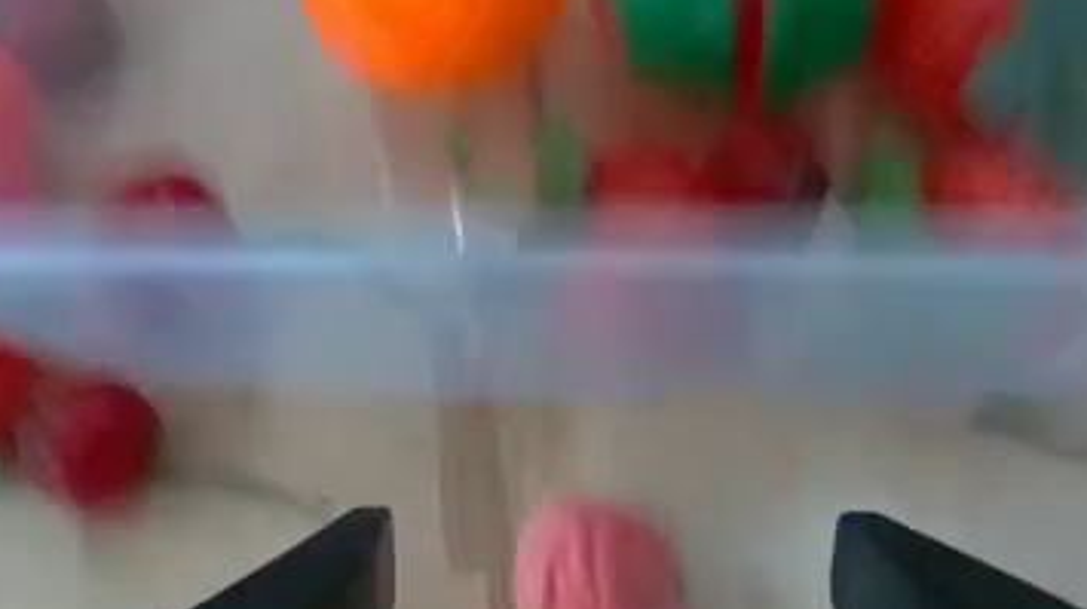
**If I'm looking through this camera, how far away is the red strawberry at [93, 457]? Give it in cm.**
16.0 centimetres.

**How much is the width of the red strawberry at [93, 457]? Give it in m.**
0.021 metres.

